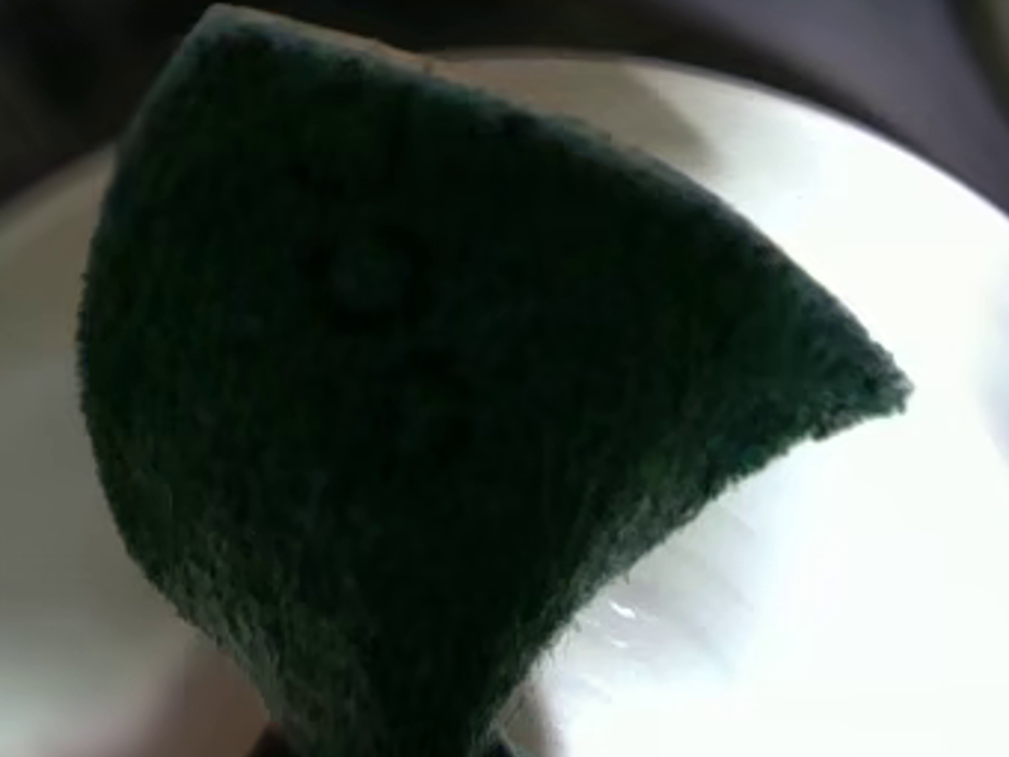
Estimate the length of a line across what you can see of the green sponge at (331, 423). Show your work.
Physical span ≈ 5.3 cm
Edge pixels: (159, 590), (618, 147)
Span in pixels = √((618 − 159)² + (590 − 147)²) = 638 px
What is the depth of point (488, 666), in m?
0.07
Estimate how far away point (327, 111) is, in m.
0.08
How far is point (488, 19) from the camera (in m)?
0.12
